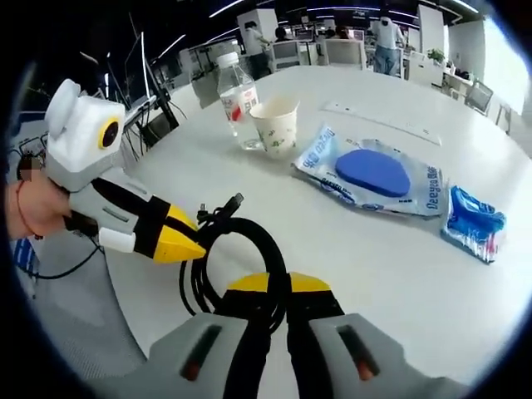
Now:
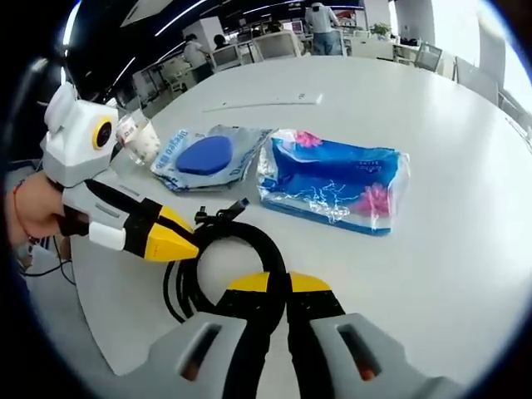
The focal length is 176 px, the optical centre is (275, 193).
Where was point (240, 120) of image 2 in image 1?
[382, 138]
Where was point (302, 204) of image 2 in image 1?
[463, 241]
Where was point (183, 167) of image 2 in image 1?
[354, 178]
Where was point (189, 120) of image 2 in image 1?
[303, 112]
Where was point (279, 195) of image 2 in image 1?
[453, 232]
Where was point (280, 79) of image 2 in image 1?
[389, 100]
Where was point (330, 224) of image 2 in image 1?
[471, 256]
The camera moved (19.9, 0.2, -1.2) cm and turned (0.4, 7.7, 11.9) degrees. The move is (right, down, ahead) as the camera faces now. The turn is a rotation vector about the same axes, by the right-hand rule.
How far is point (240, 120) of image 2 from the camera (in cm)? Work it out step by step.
Same point in image 1: (382, 138)
Lens distortion: too large to triangulate
Depth by eye ≈ 30.2 cm
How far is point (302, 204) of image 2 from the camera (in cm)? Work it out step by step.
Same point in image 1: (463, 241)
Lens distortion: too large to triangulate
Depth by eye ≈ 15.4 cm
